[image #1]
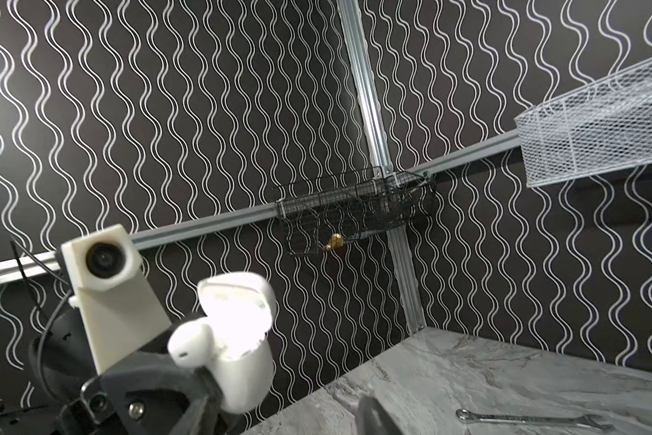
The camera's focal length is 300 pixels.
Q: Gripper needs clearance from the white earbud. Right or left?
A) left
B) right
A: B
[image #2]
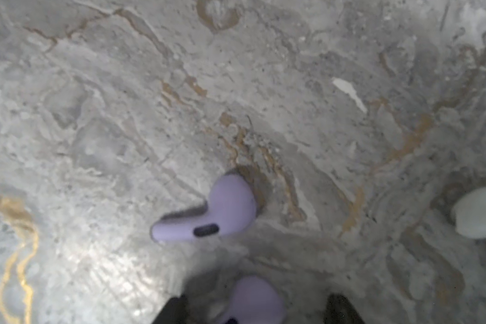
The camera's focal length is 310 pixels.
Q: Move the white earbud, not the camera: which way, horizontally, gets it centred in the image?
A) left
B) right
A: A
